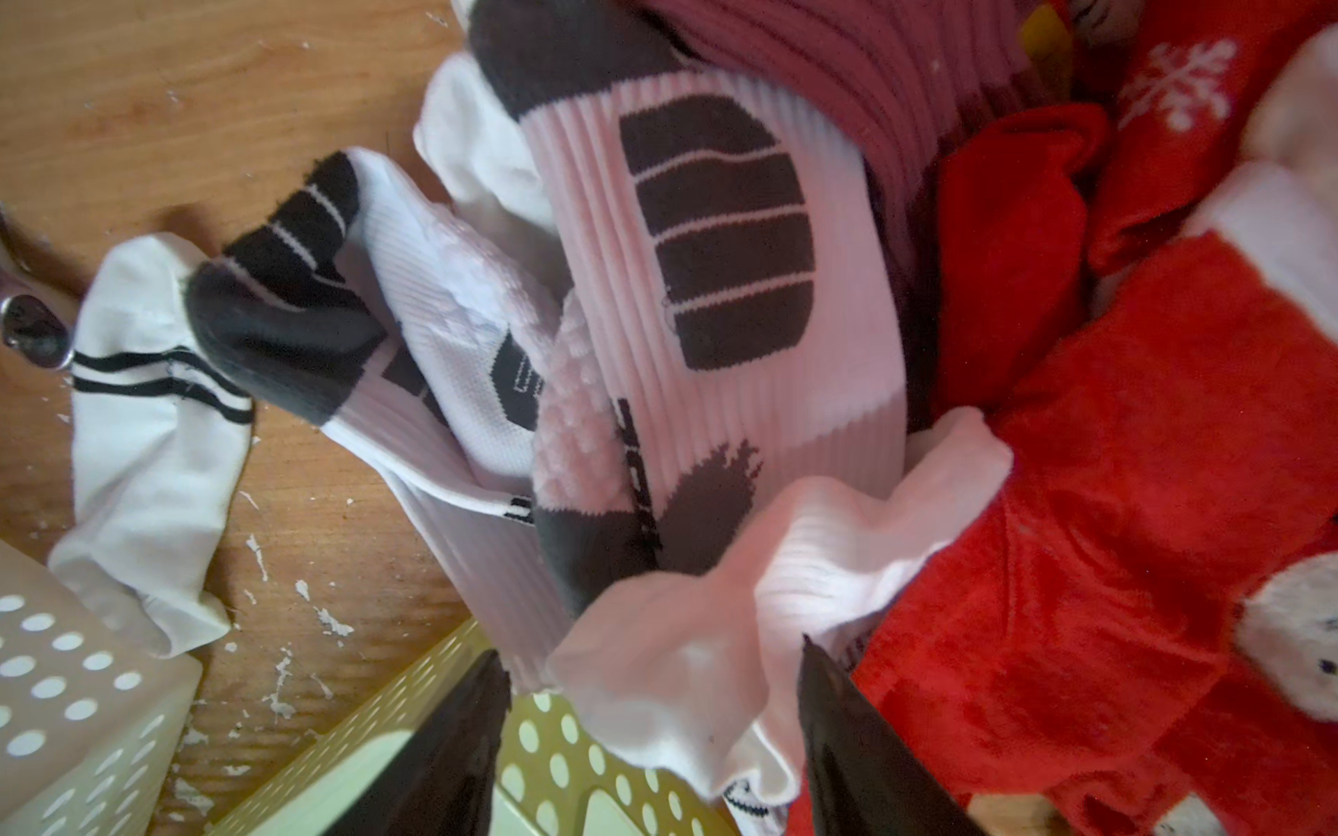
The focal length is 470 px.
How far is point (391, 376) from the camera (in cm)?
15.4
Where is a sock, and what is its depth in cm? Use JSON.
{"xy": [164, 416], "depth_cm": 20.1}
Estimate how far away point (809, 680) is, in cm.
9.1
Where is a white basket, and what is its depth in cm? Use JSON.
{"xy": [118, 694], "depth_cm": 19.5}
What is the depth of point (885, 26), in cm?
11.0
